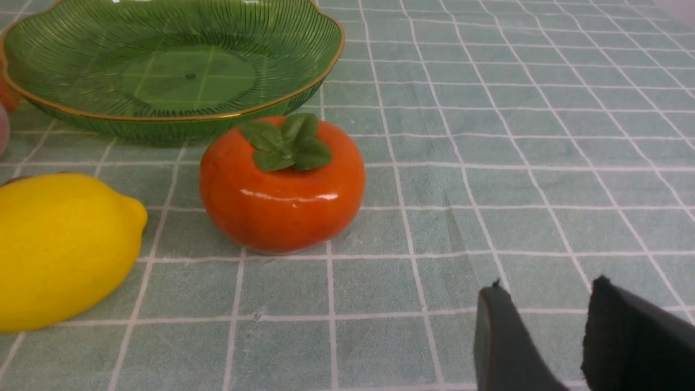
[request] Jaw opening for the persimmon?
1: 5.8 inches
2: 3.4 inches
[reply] 2
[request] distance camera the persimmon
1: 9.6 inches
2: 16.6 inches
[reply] 1
